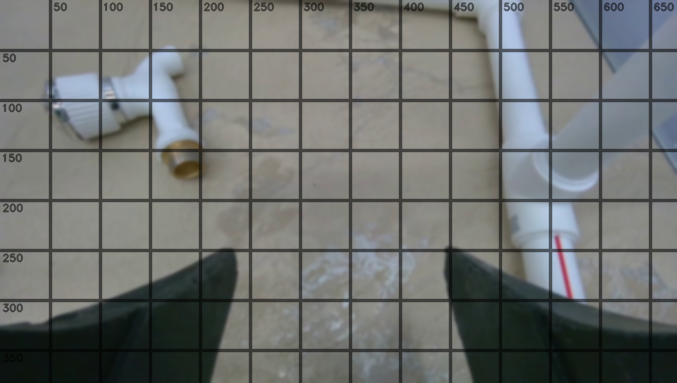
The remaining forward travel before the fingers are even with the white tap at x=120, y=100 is 10.8 cm.
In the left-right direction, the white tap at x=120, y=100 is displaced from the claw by 13.8 cm to the left.
